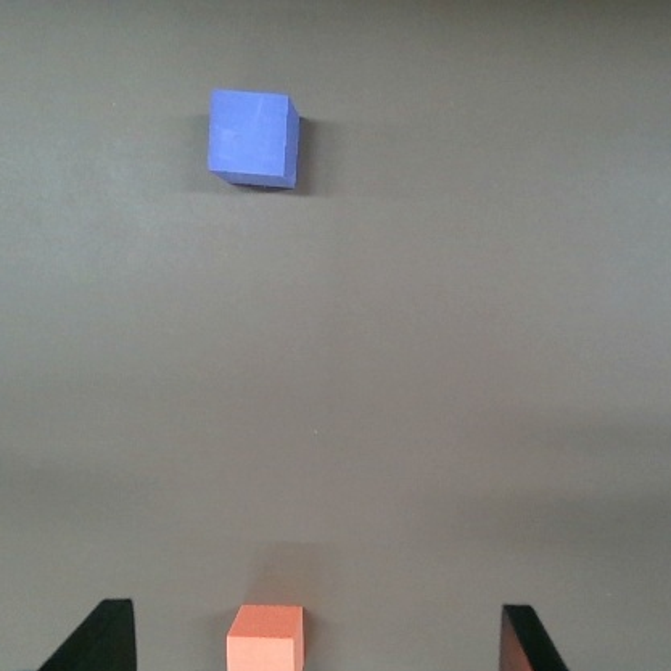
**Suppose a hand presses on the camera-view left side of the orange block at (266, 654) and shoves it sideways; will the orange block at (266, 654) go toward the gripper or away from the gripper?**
Toward the gripper.

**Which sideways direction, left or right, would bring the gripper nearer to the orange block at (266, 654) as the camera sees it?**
Left.

